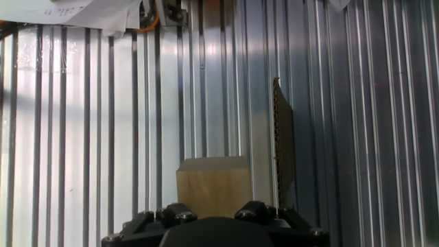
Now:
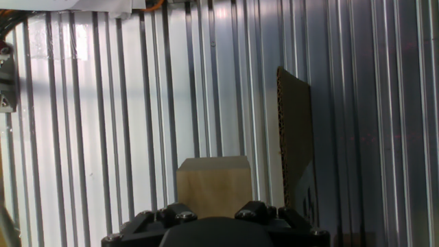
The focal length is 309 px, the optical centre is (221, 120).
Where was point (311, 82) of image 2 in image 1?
[293, 108]
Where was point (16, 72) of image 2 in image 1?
[1, 83]
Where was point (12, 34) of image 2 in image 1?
[0, 45]
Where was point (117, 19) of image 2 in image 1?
[110, 37]
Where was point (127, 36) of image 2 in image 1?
[118, 54]
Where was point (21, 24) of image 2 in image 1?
[11, 36]
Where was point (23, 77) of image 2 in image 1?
[8, 88]
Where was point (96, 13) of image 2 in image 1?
[89, 30]
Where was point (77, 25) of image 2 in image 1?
[68, 40]
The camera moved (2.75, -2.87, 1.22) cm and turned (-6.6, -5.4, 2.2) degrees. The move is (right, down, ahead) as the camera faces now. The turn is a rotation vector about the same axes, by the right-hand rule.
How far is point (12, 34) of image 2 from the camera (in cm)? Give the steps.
Match in image 1: (0, 45)
Lens distortion: small
With the camera's turn undone = (0, 45) rotated by (6.6, 5.4, -2.2) degrees = (32, 20)
Disparity in x = 32 − 12 = 20 px
Pixels from centre = 32 − 221 = -189 px
Depth = (focal length × move right − pixels from centre × move ahead) / disparity = (309 × 2.75 − (-189) × 1.22) / 20 = (849.75 − (-230.58)) / 20 = 1080.33 / 20 = 54.0 cm
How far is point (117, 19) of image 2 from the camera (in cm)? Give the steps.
Match in image 1: (110, 37)
Lens distortion: small
With the camera's turn undone = (110, 37) rotated by (6.6, 5.4, -2.2) degrees = (135, 4)
Disparity in x = 135 − 117 = 18 px
Pixels from centre = 135 − 221 = -86 px
Depth = (focal length × move right − pixels from centre × move ahead) / disparity = (309 × 2.75 − (-86) × 1.22) / 18 = (849.75 − (-104.92)) / 18 = 954.67 / 18 = 53.0 cm
